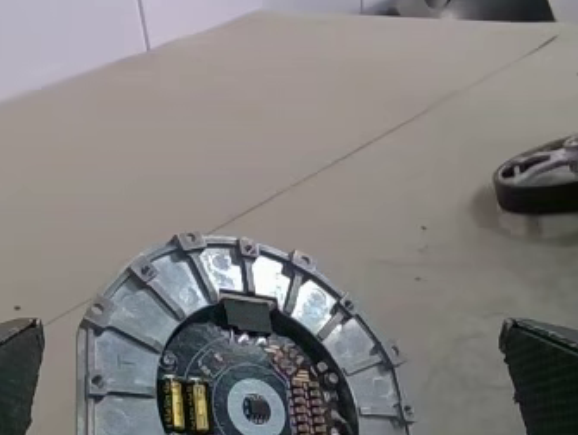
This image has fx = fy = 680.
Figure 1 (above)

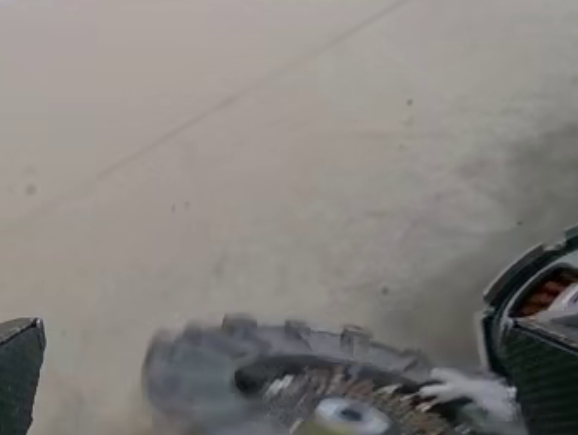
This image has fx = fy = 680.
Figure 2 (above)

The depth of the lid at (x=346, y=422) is 14.9 centimeters.
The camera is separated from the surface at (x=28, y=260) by 26.1 centimeters.
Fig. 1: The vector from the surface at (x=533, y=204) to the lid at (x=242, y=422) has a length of 20.2 centimeters.
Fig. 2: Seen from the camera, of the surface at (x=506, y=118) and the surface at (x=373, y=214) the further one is the surface at (x=506, y=118).
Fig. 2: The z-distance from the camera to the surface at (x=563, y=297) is 19.3 centimeters.
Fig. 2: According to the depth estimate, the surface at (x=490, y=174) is 27.9 centimeters from the camera.
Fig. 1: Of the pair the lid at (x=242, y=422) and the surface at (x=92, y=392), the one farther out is the lid at (x=242, y=422).
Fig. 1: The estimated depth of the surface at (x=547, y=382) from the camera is 9.0 centimeters.
